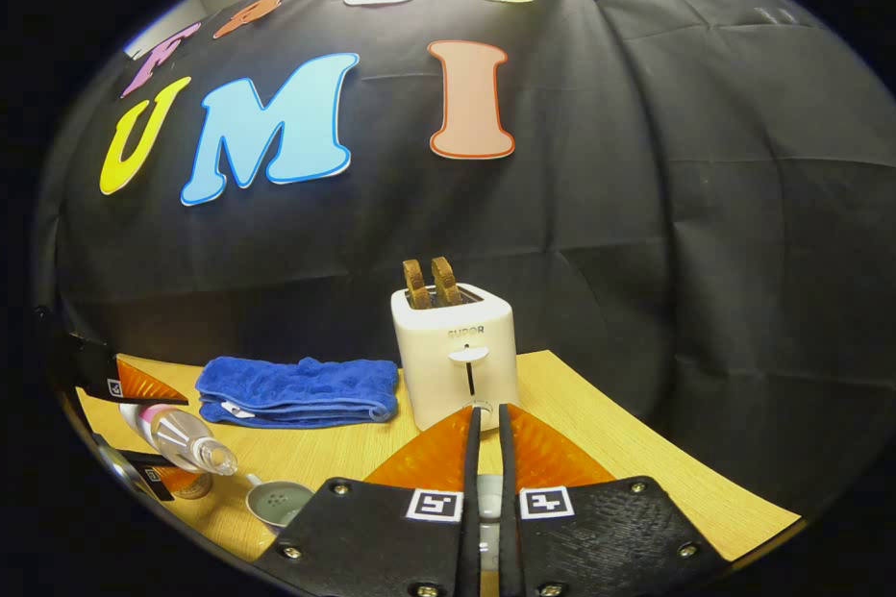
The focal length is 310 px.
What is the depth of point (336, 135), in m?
0.40
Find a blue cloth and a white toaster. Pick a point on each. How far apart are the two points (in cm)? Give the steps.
Blue cloth: at (311, 394), depth ≈ 32.6 cm
White toaster: at (457, 338), depth ≈ 26.8 cm
Offset in the image plane ≈ 22.6 cm
Depth offset = 32.6 − 26.8 = 5.8 cm
Total distance = √(offset in the image plane² + depth offset²) = √(22.6² + 5.8²) = 23.3 cm
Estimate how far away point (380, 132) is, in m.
0.43
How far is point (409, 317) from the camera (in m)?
0.28
